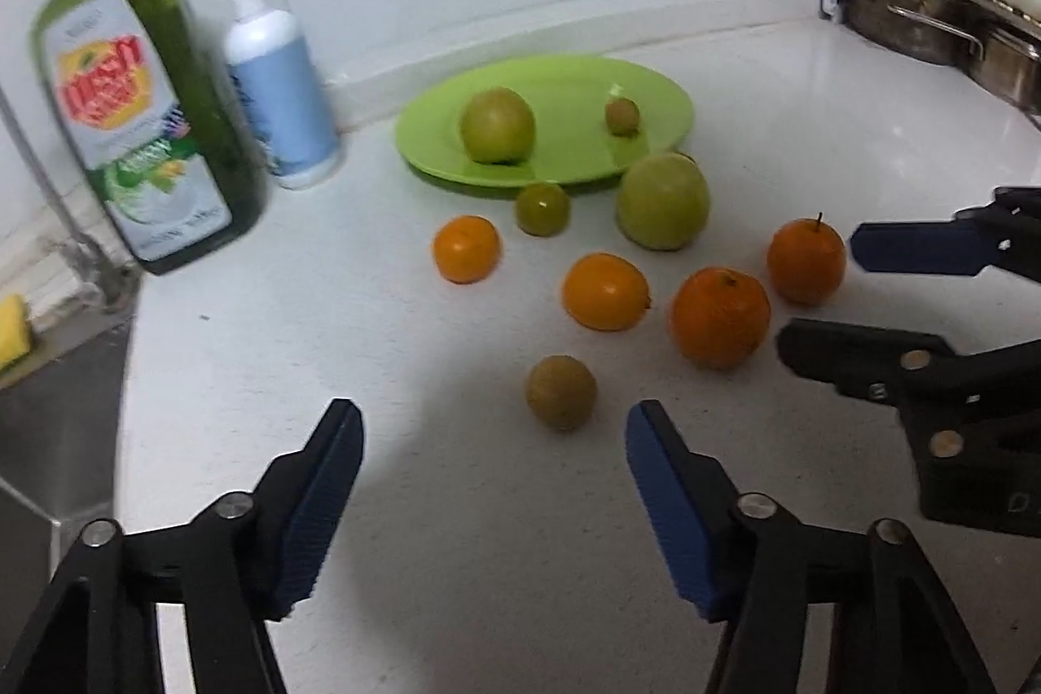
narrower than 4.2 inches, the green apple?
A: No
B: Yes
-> B
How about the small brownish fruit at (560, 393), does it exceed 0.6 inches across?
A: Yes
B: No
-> A
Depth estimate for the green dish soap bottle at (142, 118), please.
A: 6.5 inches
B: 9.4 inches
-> B
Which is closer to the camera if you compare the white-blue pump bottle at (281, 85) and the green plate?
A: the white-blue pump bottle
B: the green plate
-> A
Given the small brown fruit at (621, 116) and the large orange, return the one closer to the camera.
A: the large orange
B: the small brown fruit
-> A
